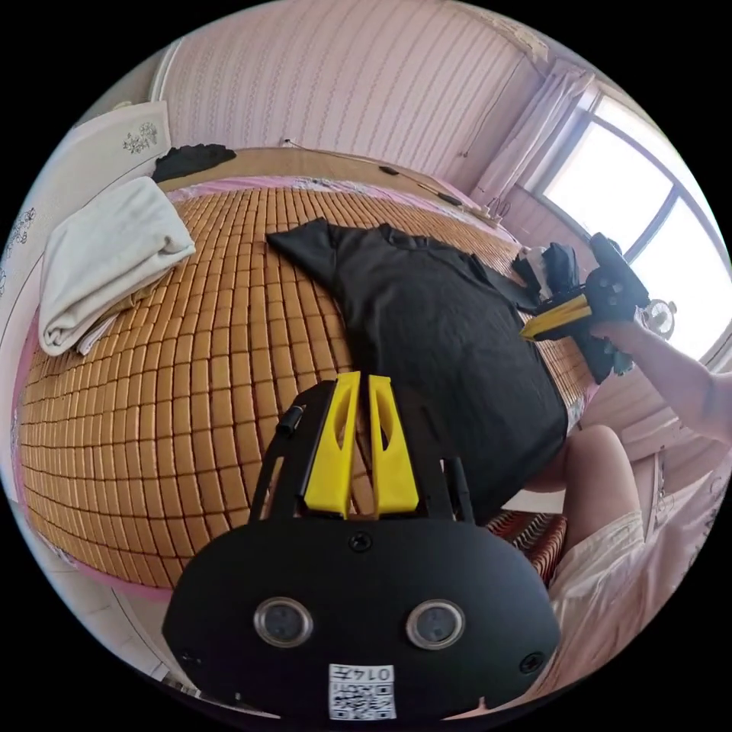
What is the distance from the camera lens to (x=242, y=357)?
9.03 inches

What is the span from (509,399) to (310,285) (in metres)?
0.389

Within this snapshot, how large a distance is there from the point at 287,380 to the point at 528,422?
1.320 ft

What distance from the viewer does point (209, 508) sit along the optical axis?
150 millimetres

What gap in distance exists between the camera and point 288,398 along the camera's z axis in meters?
0.226

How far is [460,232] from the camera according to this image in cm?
70.2

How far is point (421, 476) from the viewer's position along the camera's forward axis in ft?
0.221

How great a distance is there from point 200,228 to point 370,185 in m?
0.737

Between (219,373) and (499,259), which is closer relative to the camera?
(219,373)

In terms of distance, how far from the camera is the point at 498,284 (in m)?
0.541

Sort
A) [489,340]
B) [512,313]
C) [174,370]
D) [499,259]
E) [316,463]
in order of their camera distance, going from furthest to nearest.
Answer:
[499,259], [512,313], [489,340], [174,370], [316,463]

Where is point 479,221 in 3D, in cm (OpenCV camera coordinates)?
(65.3, -89.8, 98.3)

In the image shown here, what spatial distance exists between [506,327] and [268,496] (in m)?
0.546

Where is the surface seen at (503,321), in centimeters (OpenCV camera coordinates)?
(32.4, -12.6, 45.0)

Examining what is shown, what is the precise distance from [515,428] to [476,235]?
86.1 centimetres

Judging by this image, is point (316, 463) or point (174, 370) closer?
point (316, 463)

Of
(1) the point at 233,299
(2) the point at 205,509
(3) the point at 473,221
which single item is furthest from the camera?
(3) the point at 473,221

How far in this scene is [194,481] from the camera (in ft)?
0.510

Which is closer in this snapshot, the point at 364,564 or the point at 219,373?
the point at 364,564

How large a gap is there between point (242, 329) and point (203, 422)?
12.5 centimetres

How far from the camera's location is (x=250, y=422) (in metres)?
0.202

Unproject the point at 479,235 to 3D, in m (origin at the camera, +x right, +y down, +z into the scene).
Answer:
(0.500, -0.623, 0.782)

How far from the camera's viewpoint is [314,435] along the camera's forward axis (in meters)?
0.081
